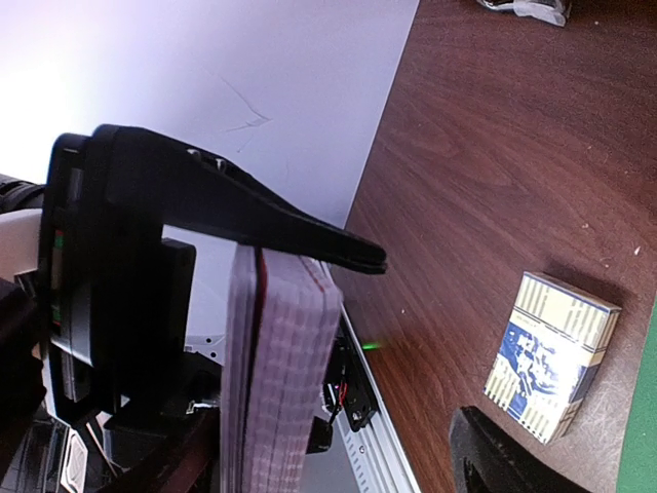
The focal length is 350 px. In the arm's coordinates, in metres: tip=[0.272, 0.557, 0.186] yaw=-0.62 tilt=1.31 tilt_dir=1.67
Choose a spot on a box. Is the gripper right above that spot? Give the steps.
Box: at (559, 329)
Where the gripper would land: (606, 376)
Error right in the image: about -0.017 m
Error up in the image: about 0.032 m
Image right, in the arm's axes = (cos(yaw), sin(yaw)) = (cos(-0.62), sin(-0.62)) = (0.814, -0.581)
Image up, in the arm's axes = (-sin(yaw), cos(yaw)) = (0.581, 0.814)
Move = error right * image right + error up * image up = -0.017 * (0.814, -0.581) + 0.032 * (0.581, 0.814) = (0.005, 0.036) m
Target = tip + move = (0.272, 0.557) + (0.005, 0.036) = (0.277, 0.593) m
Length of the move = sqrt(0.005^2 + 0.036^2) = 0.036 m
Lined up (within 0.02 m)? 0.036 >= 0.02, so no
